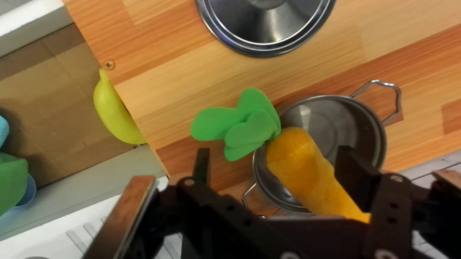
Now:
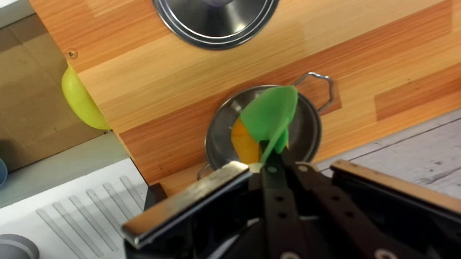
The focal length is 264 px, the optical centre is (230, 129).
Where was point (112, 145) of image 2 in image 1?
[142, 161]
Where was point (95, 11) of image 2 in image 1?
[136, 18]
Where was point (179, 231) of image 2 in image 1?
on the gripper
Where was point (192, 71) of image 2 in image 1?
[236, 81]
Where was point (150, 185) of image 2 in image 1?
hidden
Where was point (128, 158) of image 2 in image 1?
[164, 176]
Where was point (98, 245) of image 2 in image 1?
out of view
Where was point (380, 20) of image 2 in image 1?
[452, 19]
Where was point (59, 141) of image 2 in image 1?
[89, 156]
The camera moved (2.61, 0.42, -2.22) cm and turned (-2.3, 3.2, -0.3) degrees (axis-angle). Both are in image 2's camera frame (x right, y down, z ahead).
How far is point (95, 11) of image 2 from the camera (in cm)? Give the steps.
Match in image 1: (136, 18)
Lens distortion: small
Without the rotation = (136, 18) rotated by (2.3, -3.2, 0.3) degrees = (118, 2)
Shift in x = 118 − 95 = 23 px
Pixels from centre = 118 − 230 = -112 px
Depth = (focal length × move right − pixels from centre × move ahead) ÷ shift = (264 × 2.61 − (-112) × (-2.22)) ÷ 23 = (689.04 − 248.64) ÷ 23 = 440.4 ÷ 23 = 19.1 cm
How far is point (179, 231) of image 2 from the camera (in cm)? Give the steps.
Match in image 1: it moves with the camera, so can't triangulate
Depth ≈ 9.1 cm
